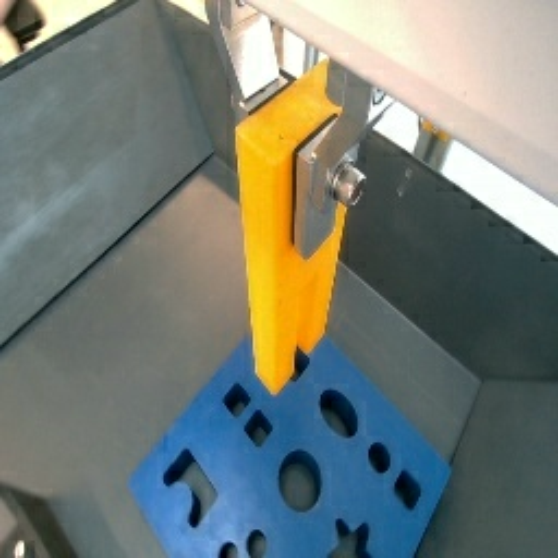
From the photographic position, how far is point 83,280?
0.481 metres

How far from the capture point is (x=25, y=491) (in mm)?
336

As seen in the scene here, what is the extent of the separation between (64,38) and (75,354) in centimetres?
33.2

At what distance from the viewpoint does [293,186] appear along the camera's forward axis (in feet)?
0.429

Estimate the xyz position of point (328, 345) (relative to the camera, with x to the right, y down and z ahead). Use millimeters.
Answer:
(64, 57, 392)

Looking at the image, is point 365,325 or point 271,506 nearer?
point 271,506

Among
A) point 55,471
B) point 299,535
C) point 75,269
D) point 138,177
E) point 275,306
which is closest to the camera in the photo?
point 275,306

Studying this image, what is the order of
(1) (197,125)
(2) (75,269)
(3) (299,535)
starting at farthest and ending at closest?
(1) (197,125) > (2) (75,269) > (3) (299,535)

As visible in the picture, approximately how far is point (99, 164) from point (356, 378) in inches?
16.47

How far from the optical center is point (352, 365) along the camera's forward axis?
38.2 centimetres

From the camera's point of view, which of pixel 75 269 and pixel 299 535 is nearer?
pixel 299 535

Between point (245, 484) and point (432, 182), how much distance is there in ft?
1.032

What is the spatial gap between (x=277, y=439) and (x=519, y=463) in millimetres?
241

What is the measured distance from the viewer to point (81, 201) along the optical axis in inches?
18.86

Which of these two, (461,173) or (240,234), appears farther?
(240,234)

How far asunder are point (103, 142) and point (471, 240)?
49.7 cm

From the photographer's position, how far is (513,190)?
389 millimetres

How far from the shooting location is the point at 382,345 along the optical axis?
0.447m

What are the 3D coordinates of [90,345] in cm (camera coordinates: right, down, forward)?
(-23.7, 6.5, 43.9)

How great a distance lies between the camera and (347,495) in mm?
326

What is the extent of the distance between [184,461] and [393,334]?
0.939 ft

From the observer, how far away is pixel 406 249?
0.430 m

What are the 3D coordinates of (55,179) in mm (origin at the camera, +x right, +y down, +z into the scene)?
(-298, -102, 463)
